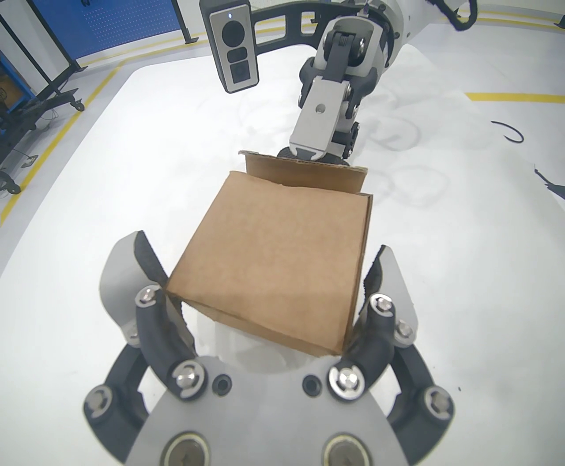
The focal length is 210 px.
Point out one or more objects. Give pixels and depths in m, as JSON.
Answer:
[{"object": "carton", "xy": [273, 256], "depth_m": 0.097}]

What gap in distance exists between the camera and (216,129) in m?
0.292

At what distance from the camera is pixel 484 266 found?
0.536 feet

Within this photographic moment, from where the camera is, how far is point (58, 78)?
2.233 meters

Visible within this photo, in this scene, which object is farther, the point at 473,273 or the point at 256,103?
the point at 256,103

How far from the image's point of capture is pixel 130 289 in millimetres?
83

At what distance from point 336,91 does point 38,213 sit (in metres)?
0.354

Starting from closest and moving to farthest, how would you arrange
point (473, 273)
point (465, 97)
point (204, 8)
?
point (204, 8) < point (473, 273) < point (465, 97)

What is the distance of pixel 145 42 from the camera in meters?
2.315

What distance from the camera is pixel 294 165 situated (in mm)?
117

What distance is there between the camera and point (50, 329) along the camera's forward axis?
167 millimetres

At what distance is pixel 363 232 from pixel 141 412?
11.3 centimetres

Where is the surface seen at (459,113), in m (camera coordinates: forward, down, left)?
(0.270, -0.170, -0.261)

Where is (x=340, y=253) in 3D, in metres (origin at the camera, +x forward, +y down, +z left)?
(0.096, 0.008, -0.032)

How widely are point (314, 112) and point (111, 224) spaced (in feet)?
0.755

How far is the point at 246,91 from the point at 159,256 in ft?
0.979

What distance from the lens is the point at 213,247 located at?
0.338 feet

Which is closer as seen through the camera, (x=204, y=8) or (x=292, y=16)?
(x=204, y=8)
